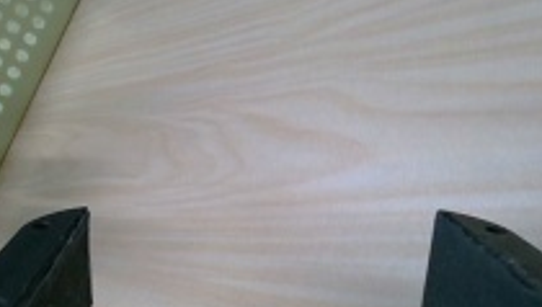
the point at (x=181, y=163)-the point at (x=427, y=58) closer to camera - The point at (x=427, y=58).
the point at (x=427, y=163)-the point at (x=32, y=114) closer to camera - The point at (x=427, y=163).
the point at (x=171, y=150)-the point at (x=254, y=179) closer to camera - The point at (x=254, y=179).
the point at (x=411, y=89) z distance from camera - 0.19 m.
